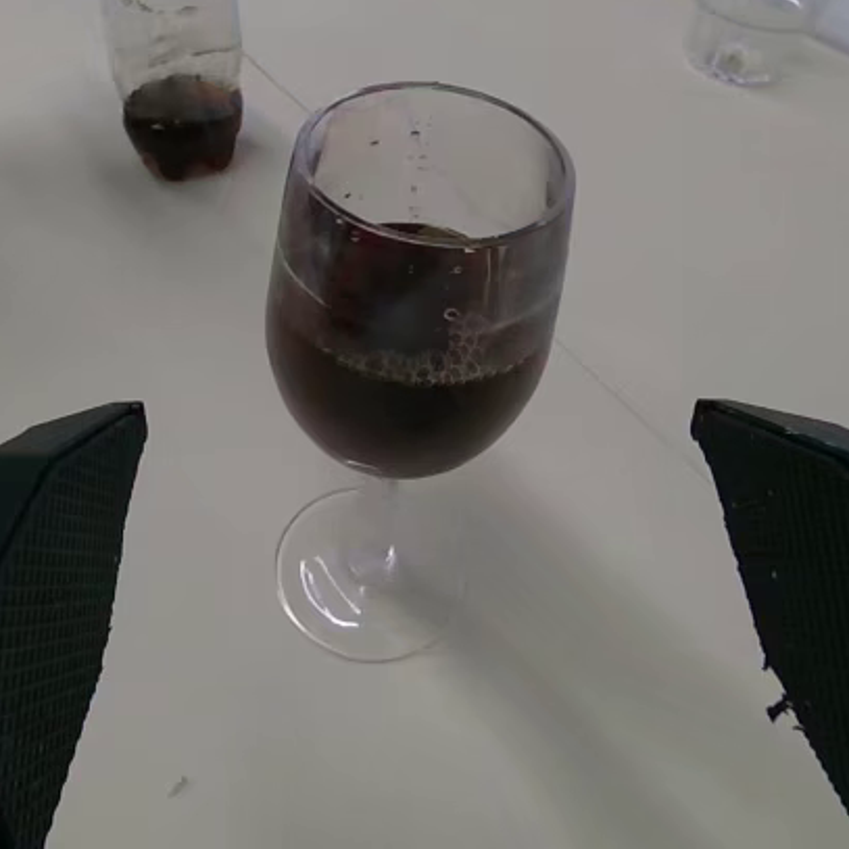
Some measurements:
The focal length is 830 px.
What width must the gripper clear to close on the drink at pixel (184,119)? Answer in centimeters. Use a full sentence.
The drink at pixel (184,119) measures 5.9 cm across.
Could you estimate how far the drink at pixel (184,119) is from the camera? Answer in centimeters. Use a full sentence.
In camera coordinates, the drink at pixel (184,119) has a depth of 42.8 cm.
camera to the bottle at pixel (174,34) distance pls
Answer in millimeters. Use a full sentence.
From where the picture was taken, the bottle at pixel (174,34) is about 400 mm away.
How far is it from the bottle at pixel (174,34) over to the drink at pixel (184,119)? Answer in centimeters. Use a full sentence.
Measured point to point, the bottle at pixel (174,34) and the drink at pixel (184,119) are 4.4 cm apart.
